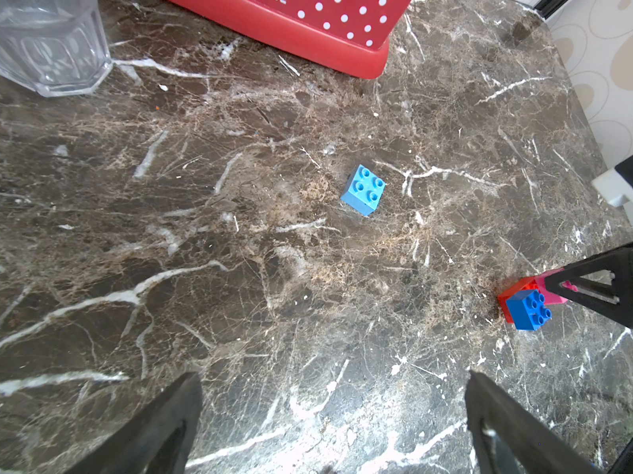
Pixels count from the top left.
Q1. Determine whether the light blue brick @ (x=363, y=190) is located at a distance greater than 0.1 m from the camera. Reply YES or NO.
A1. YES

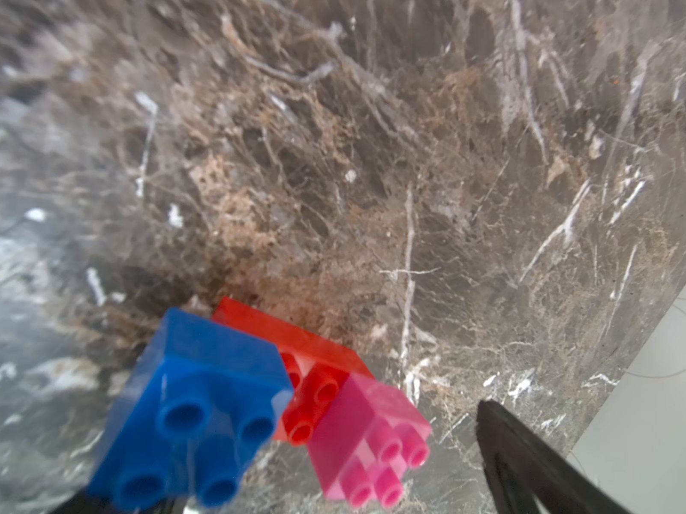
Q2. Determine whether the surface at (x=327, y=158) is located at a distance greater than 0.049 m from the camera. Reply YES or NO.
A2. YES

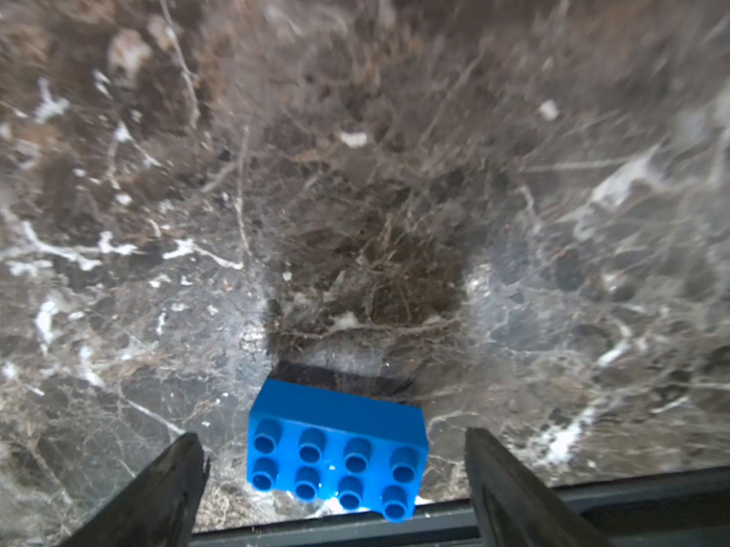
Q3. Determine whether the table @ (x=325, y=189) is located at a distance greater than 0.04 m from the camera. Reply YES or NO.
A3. YES

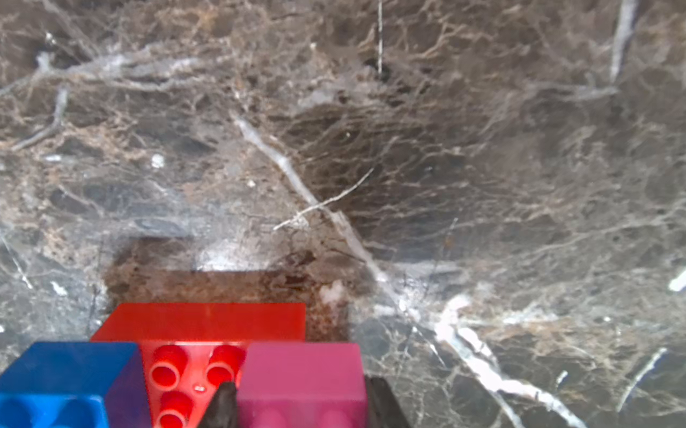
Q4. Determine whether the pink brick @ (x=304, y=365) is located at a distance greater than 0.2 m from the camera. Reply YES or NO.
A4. NO

